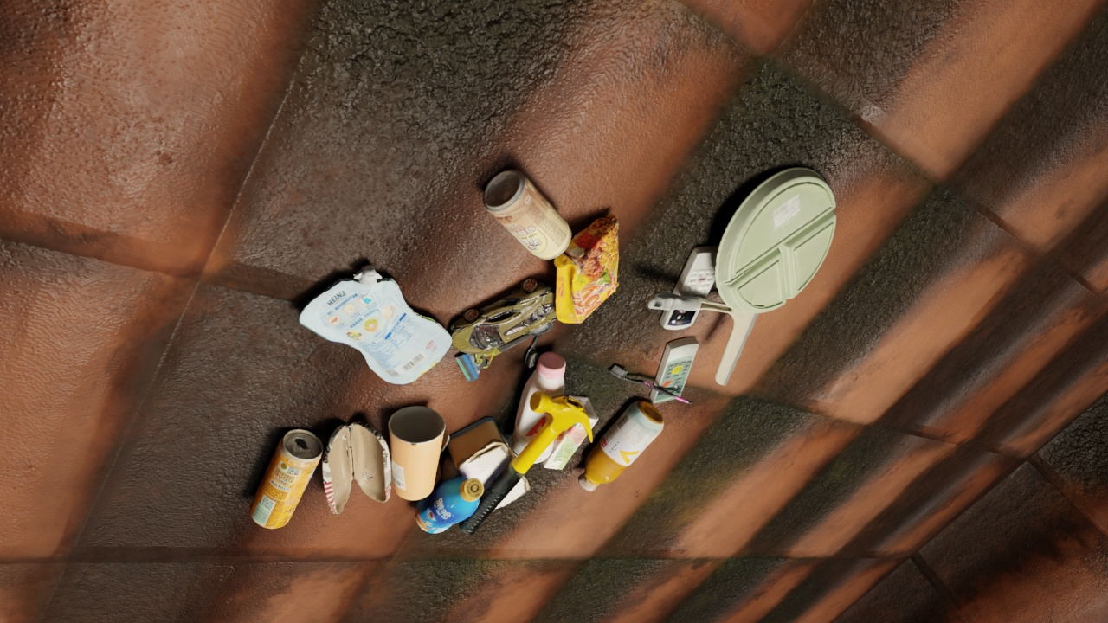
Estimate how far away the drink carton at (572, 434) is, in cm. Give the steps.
Opposite edges: (586, 396), (557, 470)
True span: about 12.8 cm
Span in pixels = sqrt((586 - 557)^2 + (470 - 396)^2) = 79 px
Focal length: about 790 px
Distance = focal length * true span / span in pixels = 790 * 12.8 / 79 = 128.0 cm
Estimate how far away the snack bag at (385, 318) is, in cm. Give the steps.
Opposite edges: (328, 288), (438, 362)
True span: about 16.3 cm
Span in pixels = sqrt((438 - 328)^2 + (362 - 288)^2) = 133 px
Distance = focal length * true span / span in pixels = 790 * 16.3 / 133 = 96.8 cm
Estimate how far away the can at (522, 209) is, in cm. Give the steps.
Opposite edges: (491, 179), (564, 252)
True span: about 12.2 cm
Span in pixels = sqrt((564 - 491)^2 + (252 - 179)^2) = 103 px
Distance = focal length * true span / span in pixels = 790 * 12.2 / 103 = 93.6 cm
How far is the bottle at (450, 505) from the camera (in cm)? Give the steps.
Opposite edges: (421, 529), (477, 479)
True span: about 11.4 cm
Span in pixels = sqrt((477 - 421)^2 + (529 - 479)^2) = 75 px
Distance = focal length * true span / span in pixels = 790 * 11.4 / 75 = 120.1 cm
